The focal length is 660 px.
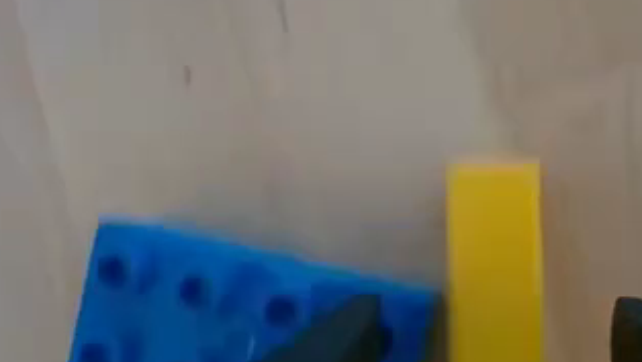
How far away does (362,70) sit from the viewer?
5.31 inches

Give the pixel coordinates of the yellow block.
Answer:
[499,346]

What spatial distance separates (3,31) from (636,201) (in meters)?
0.141

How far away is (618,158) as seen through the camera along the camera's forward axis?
0.399 ft

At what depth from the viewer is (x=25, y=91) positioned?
15.7 centimetres

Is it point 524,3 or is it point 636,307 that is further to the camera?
point 524,3

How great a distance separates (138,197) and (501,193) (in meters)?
0.080

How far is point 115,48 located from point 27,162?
0.032 meters

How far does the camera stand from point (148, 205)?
14.6 cm

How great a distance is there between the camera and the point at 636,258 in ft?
0.390

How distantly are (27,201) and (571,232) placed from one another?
116 millimetres

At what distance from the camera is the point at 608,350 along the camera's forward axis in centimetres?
11.8

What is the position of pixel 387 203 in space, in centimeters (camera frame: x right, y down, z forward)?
(1.4, 0.5, 13.2)

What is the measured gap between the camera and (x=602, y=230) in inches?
4.75

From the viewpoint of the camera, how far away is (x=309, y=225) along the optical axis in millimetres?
136

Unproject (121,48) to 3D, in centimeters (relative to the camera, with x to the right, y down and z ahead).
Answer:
(-4.2, -2.8, 15.2)

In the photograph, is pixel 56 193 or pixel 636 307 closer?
pixel 636 307

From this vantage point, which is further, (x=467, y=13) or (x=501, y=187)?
(x=467, y=13)

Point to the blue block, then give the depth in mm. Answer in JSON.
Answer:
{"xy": [232, 328], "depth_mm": 114}
